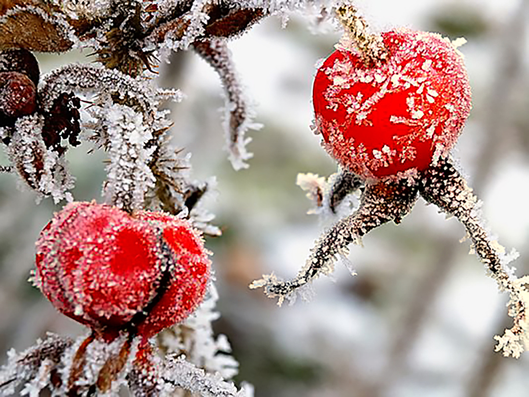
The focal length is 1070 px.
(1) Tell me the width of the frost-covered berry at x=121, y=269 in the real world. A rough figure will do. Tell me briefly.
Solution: About 20 millimeters across.
